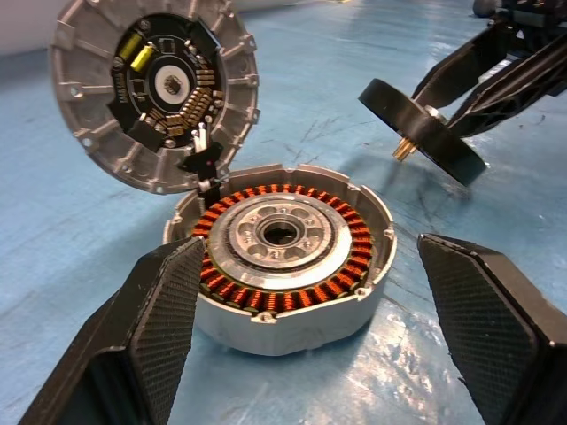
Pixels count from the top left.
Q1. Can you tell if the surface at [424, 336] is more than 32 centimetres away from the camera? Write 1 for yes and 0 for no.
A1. 0

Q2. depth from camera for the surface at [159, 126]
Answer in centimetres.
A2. 13.9 centimetres

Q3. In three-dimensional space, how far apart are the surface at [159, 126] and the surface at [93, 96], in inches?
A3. 1.0 inches

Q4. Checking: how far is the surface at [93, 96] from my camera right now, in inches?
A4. 4.7 inches

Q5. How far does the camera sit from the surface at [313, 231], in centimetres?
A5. 14.4 centimetres

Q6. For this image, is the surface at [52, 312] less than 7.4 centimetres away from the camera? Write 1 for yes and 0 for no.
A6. 0

